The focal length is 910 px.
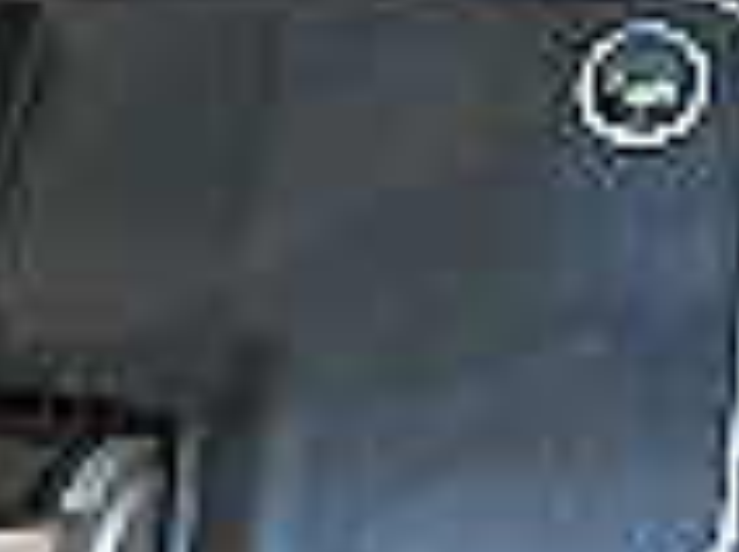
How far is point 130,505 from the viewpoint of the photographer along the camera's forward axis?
36.5cm

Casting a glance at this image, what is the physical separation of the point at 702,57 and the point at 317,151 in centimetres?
17.8

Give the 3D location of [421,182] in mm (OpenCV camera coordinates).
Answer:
(24, -44, 438)

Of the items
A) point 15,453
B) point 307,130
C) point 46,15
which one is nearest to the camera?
point 15,453

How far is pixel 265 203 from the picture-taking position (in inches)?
17.91

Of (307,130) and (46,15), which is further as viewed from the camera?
(46,15)

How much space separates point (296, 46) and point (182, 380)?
181mm

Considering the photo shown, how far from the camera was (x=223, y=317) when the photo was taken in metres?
0.477

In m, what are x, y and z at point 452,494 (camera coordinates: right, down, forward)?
(0.037, 0.098, 0.402)

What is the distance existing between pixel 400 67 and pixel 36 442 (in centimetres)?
24.6

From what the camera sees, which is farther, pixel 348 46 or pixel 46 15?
pixel 46 15

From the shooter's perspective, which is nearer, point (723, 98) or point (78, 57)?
point (723, 98)

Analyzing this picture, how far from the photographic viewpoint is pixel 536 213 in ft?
1.386

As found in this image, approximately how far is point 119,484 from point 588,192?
242mm

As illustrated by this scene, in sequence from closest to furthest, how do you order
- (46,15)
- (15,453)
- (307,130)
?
(15,453) < (307,130) < (46,15)

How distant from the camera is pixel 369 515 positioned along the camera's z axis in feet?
1.332

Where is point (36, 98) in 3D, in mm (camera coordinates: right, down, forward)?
(-202, -107, 549)

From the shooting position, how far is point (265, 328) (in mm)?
437

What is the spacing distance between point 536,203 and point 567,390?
8.6 cm

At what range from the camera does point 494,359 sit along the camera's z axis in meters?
0.412

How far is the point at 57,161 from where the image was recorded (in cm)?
53.0

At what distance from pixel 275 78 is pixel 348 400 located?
0.200 metres

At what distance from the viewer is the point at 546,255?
418 millimetres
